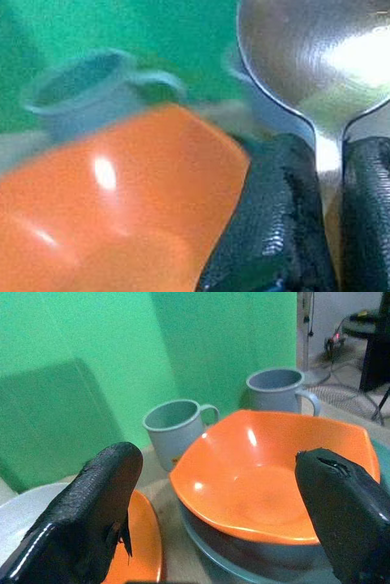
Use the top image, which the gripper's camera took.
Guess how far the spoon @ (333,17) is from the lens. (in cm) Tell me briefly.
From the viewpoint of this photo, the spoon @ (333,17) is 11.4 cm away.
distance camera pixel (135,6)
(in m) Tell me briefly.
The camera is separated from pixel (135,6) by 0.422 m.
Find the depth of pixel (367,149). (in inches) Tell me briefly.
The camera sees pixel (367,149) at a depth of 3.6 in.
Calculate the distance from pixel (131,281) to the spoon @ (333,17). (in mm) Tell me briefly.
Measured point to point, pixel (131,281) and the spoon @ (333,17) are 239 mm apart.
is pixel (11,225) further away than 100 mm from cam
Yes.
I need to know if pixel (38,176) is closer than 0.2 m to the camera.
No.
